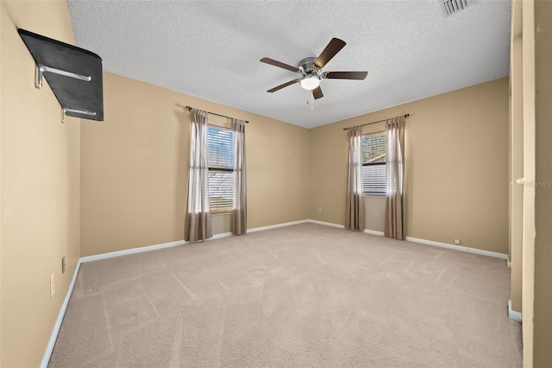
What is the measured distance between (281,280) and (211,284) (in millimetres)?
770

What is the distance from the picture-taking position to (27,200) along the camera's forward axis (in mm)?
1055

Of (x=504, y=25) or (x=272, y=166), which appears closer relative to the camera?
(x=504, y=25)

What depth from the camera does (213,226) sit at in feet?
14.1

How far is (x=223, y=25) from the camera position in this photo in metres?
2.19

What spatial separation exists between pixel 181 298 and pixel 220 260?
102 cm

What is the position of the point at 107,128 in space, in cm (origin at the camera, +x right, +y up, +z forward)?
(-248, 82, 314)

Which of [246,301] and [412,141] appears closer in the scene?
[246,301]

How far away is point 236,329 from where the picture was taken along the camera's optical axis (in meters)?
1.61

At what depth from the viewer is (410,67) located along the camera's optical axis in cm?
296

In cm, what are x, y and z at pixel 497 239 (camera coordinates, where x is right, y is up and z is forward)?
(338, -85, 326)

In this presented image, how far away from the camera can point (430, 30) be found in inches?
88.3

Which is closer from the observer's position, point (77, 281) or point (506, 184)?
point (77, 281)

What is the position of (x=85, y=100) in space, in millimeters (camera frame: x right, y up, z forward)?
(-1471, 644, 1648)

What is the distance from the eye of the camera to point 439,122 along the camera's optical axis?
150 inches

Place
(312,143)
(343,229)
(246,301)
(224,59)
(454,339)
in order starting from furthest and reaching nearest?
(312,143), (343,229), (224,59), (246,301), (454,339)

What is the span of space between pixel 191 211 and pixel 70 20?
278 cm

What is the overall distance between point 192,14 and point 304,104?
8.81ft

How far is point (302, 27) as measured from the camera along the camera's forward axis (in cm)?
220

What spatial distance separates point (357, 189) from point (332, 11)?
144 inches

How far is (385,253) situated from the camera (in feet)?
11.0

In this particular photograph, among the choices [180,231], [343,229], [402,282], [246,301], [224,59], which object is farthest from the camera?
[343,229]

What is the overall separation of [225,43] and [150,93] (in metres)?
1.82
